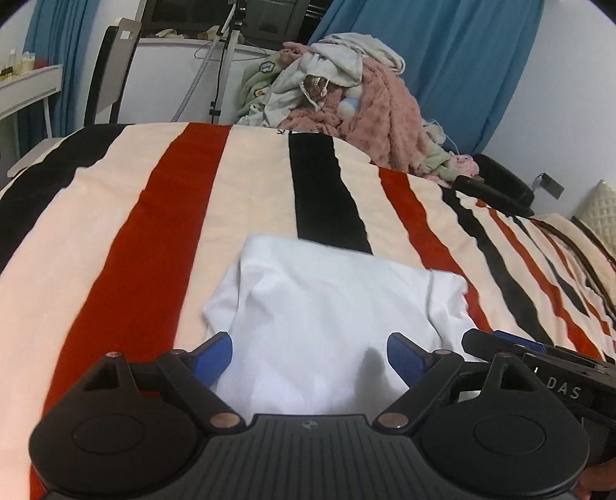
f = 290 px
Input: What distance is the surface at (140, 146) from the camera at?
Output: 34.6 centimetres
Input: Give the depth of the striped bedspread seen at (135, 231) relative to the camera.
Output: 23.1 centimetres
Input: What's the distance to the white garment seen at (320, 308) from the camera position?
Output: 21.8 centimetres
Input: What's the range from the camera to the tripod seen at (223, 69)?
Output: 104.5 centimetres
